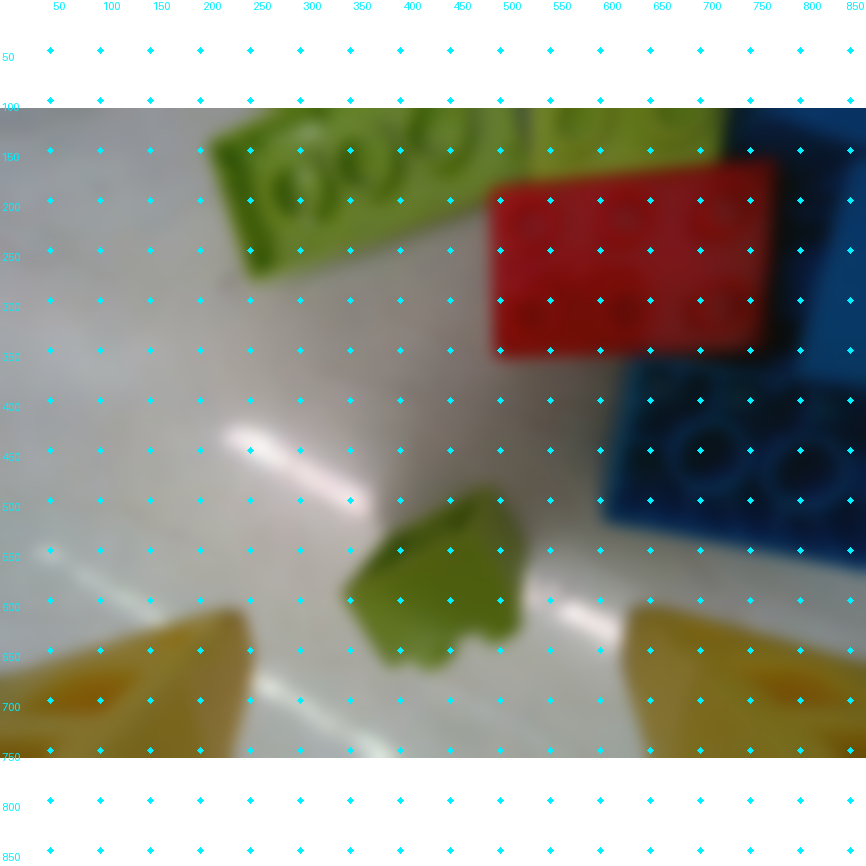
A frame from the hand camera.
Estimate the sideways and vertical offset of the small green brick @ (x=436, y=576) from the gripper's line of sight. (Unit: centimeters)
0.0 centimetres right, 0.3 centimetres up.
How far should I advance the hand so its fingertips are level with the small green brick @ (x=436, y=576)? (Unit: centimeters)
Approximately 1.1 centimetres.
